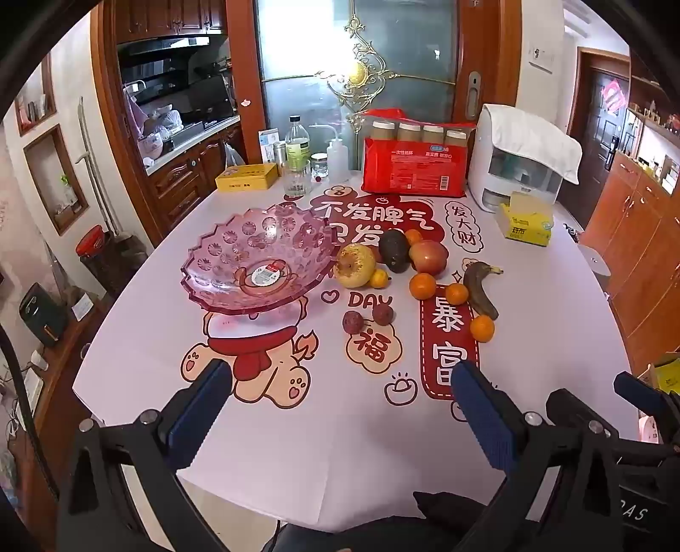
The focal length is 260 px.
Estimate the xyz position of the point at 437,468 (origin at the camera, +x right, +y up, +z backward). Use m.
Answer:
(0.120, -0.221, -0.247)

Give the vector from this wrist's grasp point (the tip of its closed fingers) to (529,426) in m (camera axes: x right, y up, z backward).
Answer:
(0.062, -0.010, 0.072)

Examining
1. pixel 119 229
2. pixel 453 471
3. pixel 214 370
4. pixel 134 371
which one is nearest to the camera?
pixel 214 370

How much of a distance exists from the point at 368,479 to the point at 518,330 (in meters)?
0.338

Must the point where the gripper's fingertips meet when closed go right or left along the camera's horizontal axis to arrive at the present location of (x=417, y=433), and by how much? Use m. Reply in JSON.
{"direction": "right", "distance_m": 0.100}

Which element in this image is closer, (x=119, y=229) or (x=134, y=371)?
(x=134, y=371)

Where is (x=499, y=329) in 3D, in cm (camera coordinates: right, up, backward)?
(27.0, -6.9, -37.6)

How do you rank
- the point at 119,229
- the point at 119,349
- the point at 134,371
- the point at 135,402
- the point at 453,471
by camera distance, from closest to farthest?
the point at 453,471 < the point at 135,402 < the point at 134,371 < the point at 119,349 < the point at 119,229

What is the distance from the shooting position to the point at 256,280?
18.11 inches

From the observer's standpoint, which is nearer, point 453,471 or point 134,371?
point 453,471

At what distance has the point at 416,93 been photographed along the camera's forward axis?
592 mm

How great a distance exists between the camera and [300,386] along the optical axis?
0.332 metres

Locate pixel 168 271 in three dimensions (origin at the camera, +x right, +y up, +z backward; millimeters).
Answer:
(-380, 37, -497)

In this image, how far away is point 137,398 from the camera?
30.2 centimetres

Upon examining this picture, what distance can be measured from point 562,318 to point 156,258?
92.4 cm

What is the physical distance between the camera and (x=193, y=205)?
1.533 metres

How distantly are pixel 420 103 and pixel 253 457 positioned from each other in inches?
35.90

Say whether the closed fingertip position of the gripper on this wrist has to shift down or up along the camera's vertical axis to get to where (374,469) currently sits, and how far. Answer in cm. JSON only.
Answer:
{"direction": "down", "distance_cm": 18.1}

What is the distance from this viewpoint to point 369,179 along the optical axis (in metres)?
0.648

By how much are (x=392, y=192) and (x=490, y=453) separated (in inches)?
26.63

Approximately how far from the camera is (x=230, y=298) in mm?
418

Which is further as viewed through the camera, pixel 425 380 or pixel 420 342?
pixel 420 342

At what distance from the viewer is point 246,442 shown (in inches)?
10.89

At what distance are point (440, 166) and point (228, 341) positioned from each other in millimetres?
633

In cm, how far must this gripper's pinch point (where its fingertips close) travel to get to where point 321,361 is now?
23.8

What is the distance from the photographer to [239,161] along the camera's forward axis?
1.847 m

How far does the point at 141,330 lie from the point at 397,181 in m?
0.683
